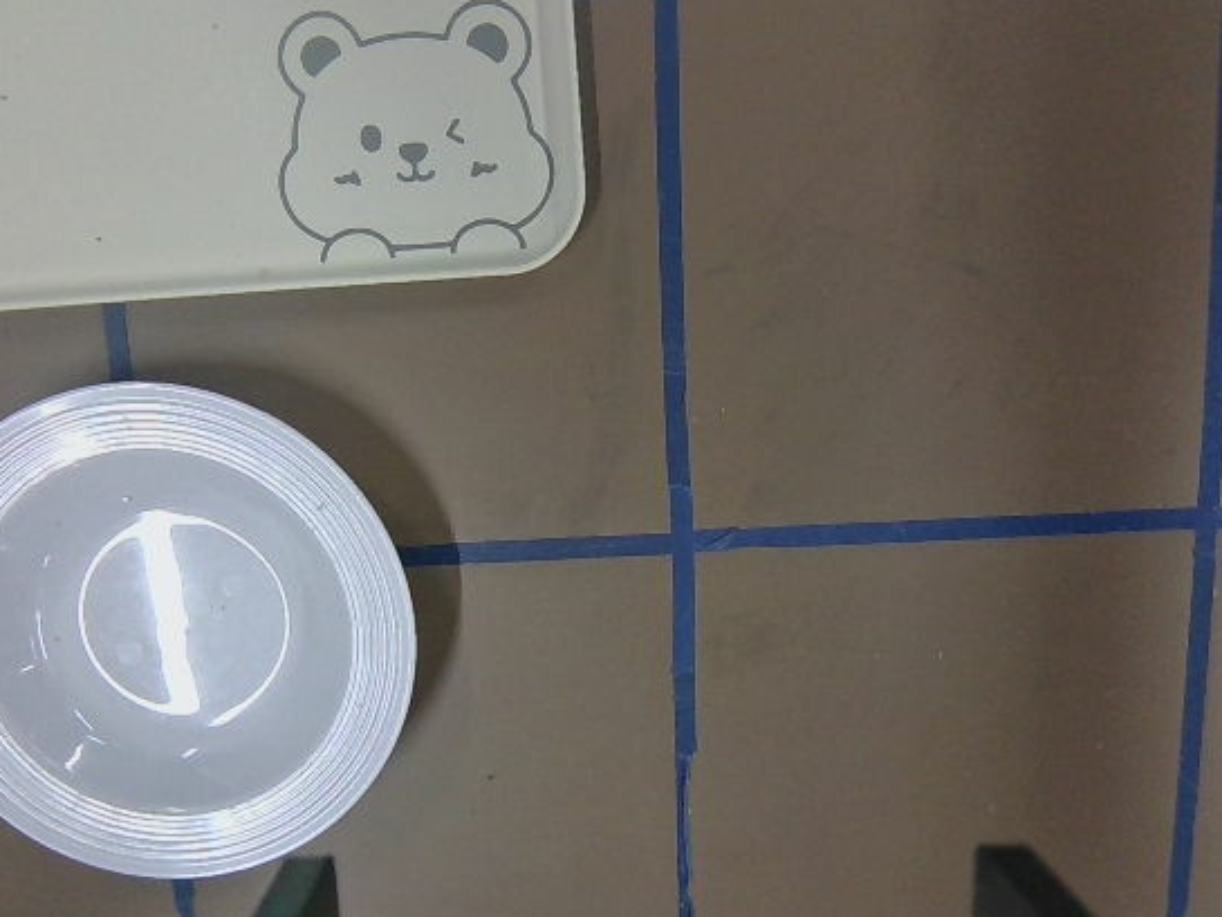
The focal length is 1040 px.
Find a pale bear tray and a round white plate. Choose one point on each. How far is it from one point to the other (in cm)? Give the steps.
Pale bear tray: at (106, 128), depth ≈ 43.5 cm
Round white plate: at (155, 610), depth ≈ 47.3 cm
Offset in the image plane ≈ 20.8 cm
Depth offset = 47.3 − 43.5 = 3.8 cm
Straight-line distance = √(offset in the image plane² + depth offset²) = √(20.8² + 3.8²) = 21.1 cm
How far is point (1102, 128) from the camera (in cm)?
43.7
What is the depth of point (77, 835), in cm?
46.6
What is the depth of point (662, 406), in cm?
46.0
